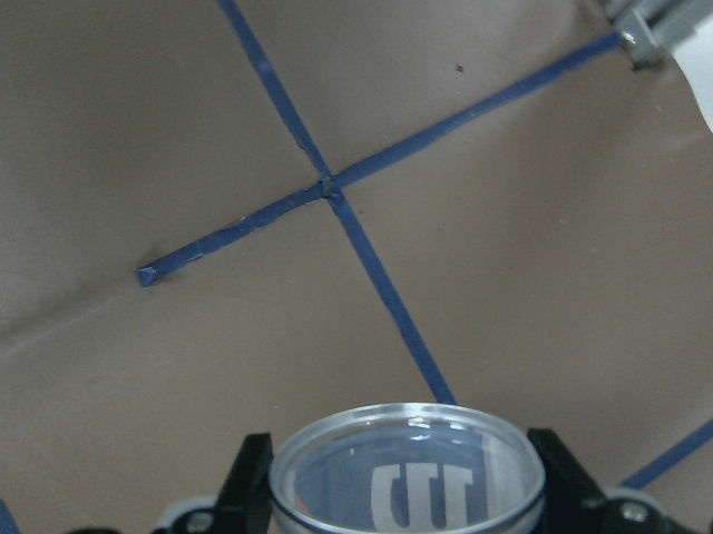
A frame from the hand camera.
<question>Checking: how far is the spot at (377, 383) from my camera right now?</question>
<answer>Somewhere near 296mm.</answer>
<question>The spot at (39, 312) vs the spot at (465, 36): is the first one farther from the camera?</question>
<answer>No.</answer>
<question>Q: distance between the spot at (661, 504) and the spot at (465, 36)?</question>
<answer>~312mm</answer>
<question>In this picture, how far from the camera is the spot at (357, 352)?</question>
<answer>296mm or so.</answer>
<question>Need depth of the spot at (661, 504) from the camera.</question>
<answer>Depth: 311mm.</answer>
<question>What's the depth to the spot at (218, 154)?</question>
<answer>That's 296mm.</answer>
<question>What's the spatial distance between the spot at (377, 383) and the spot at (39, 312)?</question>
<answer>It comes to 189mm.</answer>
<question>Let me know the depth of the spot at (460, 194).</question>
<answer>The depth is 311mm.</answer>
